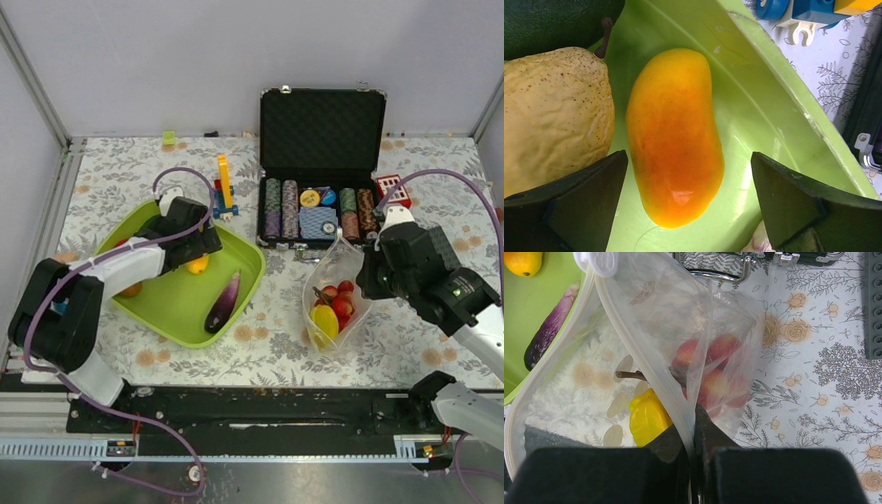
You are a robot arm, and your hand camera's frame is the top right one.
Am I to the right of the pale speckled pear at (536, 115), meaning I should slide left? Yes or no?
Yes.

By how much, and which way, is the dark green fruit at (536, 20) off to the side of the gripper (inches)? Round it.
Roughly 3 inches to the left.

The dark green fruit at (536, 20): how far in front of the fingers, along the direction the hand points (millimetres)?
About 26 millimetres, forward only.

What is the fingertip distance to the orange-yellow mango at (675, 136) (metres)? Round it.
0.03 metres.

